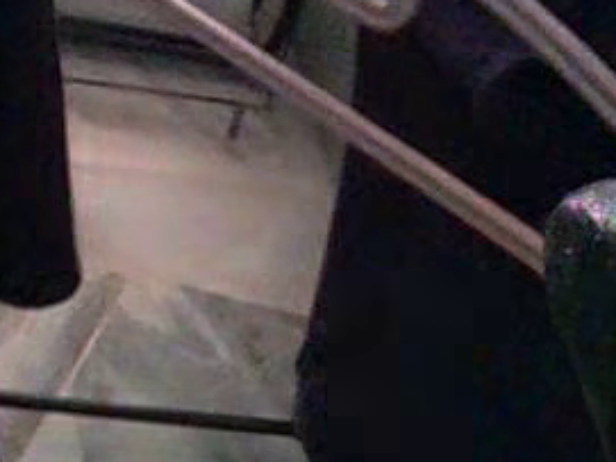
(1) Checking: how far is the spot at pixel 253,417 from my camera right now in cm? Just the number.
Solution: 98.7
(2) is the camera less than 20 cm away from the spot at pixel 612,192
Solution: Yes
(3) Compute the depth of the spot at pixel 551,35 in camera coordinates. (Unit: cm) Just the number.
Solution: 26.5
